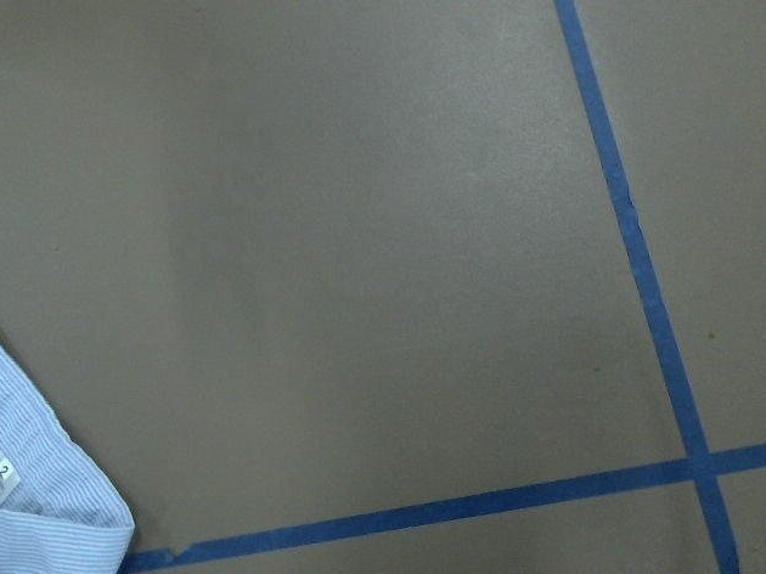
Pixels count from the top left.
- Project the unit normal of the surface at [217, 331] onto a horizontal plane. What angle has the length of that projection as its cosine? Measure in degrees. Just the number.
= 90
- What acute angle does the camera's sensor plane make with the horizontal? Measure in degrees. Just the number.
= 16
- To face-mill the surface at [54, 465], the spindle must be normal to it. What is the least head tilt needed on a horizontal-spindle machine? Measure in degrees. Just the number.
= 85
